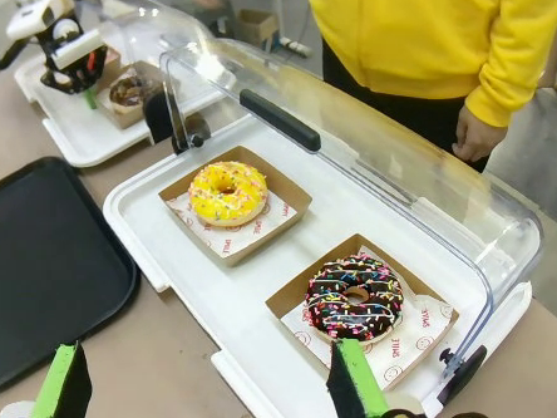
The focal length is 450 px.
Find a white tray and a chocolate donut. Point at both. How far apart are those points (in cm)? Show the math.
White tray: pixel (271, 372), depth ~ 40.9 cm
Chocolate donut: pixel (355, 299), depth ~ 41.8 cm
Offset in the image plane ~ 10.5 cm
Depth offset = 41.8 - 40.9 = 0.9 cm
Total distance = sqrt(offset in the image plane**2 + depth offset**2) = sqrt(10.5**2 + 0.9**2) = 10.5 cm
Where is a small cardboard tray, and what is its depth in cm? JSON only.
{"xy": [230, 244], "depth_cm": 51.5}
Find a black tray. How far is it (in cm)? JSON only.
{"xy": [31, 271], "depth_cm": 54.0}
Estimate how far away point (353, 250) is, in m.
0.465
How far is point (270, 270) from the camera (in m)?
0.487
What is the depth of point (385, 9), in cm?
53.6
